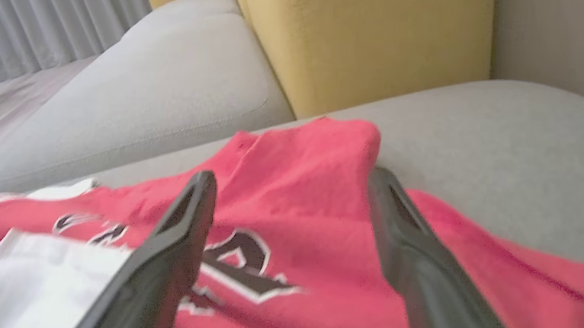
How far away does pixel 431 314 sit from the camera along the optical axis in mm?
70

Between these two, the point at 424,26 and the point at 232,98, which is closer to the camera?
the point at 424,26

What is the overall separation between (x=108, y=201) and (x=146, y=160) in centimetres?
11.9

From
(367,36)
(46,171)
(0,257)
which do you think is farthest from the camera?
(46,171)

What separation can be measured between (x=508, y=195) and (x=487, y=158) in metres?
0.05

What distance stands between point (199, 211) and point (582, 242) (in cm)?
22.7

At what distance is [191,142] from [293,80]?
19.2 cm

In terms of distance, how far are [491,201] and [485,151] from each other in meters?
0.07

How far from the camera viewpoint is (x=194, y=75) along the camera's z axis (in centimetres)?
72.9

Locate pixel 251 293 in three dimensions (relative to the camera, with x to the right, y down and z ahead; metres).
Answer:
(-0.020, 0.065, 0.189)

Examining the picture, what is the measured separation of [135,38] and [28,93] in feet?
6.26

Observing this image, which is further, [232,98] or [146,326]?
[232,98]

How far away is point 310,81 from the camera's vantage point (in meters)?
0.56

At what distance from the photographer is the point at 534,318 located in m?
0.17

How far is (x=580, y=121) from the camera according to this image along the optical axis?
330 mm

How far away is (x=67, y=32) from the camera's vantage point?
335.8 centimetres

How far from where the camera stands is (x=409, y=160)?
0.31 meters

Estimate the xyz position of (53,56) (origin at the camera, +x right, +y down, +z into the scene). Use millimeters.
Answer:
(-2255, -1017, 3448)

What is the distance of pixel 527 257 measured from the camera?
0.617 ft

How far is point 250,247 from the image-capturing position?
238 millimetres

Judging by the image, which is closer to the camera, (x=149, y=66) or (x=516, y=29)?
(x=516, y=29)

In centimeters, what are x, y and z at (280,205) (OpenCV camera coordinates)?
(-0.8, 2.7, 24.0)

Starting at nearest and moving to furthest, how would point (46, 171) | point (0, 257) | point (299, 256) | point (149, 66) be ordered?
point (299, 256) → point (0, 257) → point (46, 171) → point (149, 66)
